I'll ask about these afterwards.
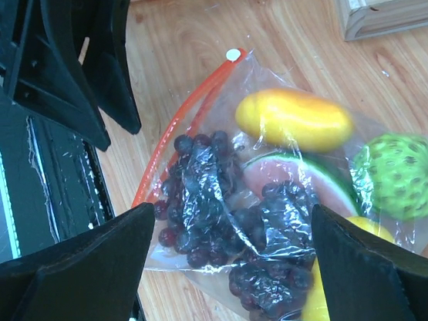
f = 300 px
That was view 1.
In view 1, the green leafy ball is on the right.
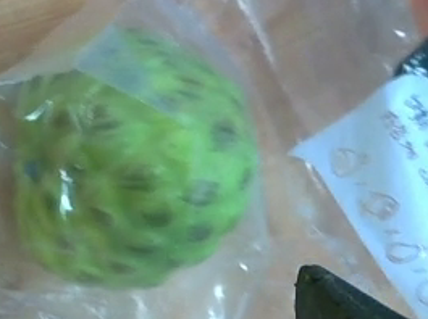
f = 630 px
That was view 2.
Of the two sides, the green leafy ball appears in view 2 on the left.
